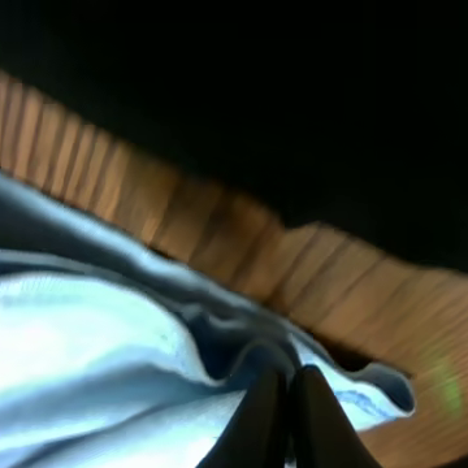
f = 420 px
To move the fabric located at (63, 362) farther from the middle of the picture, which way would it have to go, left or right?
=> left
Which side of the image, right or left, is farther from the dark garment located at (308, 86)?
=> left
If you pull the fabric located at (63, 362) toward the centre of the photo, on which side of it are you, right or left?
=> right
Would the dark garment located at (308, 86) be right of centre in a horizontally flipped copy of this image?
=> no
